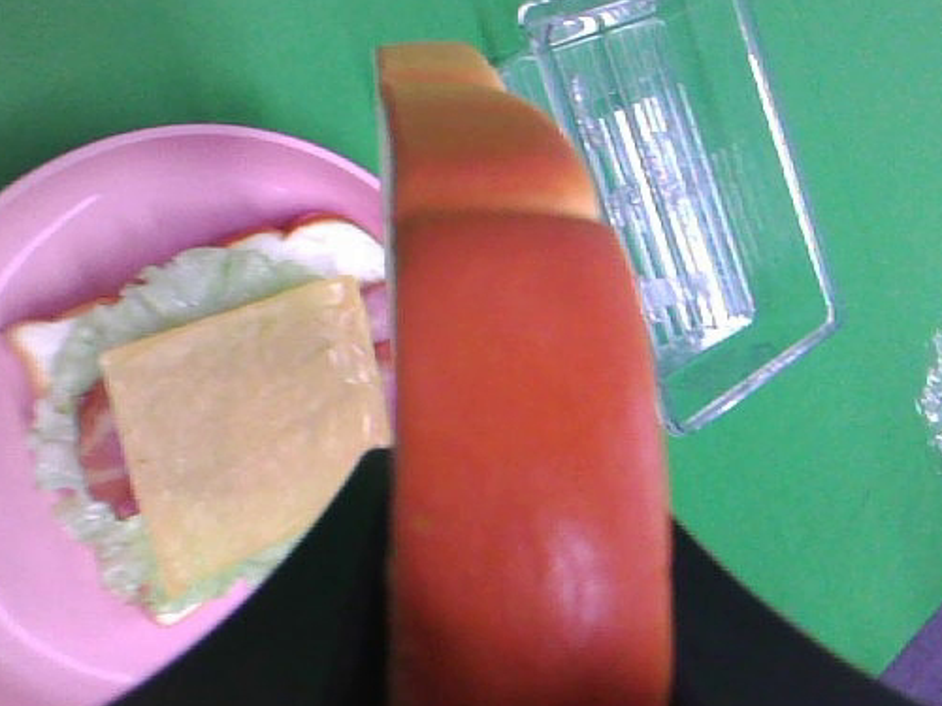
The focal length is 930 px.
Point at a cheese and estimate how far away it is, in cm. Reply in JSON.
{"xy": [247, 407], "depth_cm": 30.6}
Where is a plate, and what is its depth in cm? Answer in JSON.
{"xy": [0, 610], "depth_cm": 28.2}
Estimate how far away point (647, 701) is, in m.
0.07
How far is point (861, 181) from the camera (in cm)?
58.0
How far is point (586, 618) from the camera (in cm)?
6.3
